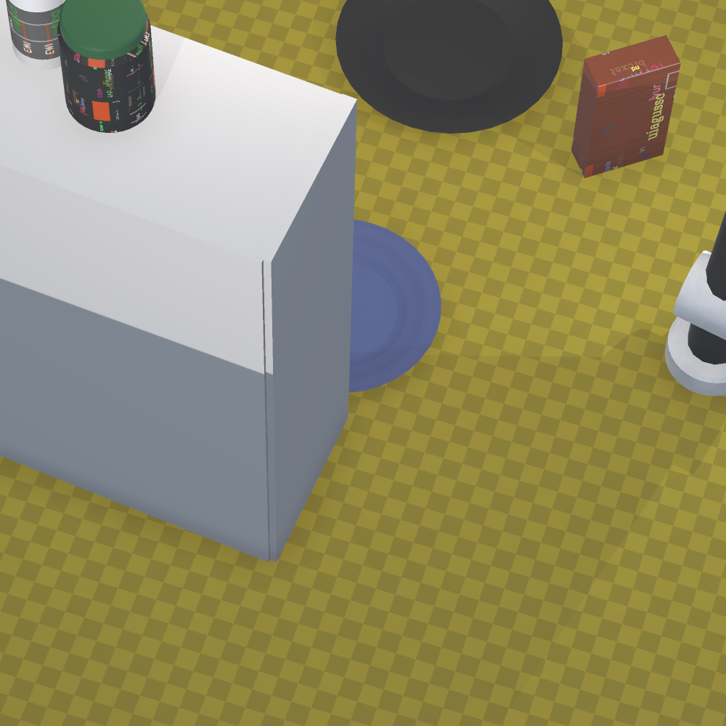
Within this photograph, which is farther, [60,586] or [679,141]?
[679,141]

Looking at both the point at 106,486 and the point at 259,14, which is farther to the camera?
the point at 259,14

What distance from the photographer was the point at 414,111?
3129 mm

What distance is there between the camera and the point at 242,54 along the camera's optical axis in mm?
3180

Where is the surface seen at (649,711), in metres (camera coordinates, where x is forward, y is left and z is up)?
(2.788, -0.282, -0.344)

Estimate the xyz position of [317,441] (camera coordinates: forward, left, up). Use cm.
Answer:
(283.8, 4.6, -7.8)

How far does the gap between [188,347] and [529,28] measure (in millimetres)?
816

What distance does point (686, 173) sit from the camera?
3.109 m

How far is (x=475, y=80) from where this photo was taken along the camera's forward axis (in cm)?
316.3

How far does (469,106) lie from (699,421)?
17.99 inches

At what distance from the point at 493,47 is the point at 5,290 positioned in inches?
31.68

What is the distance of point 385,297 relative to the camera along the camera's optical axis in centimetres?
301.8

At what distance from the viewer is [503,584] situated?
2.855 meters

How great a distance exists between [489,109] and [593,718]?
0.727 metres

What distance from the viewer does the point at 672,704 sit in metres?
2.792

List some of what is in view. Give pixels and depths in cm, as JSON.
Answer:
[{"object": "box", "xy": [625, 106], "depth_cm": 300.7}]

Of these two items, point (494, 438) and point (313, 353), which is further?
point (494, 438)

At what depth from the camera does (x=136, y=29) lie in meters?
2.340
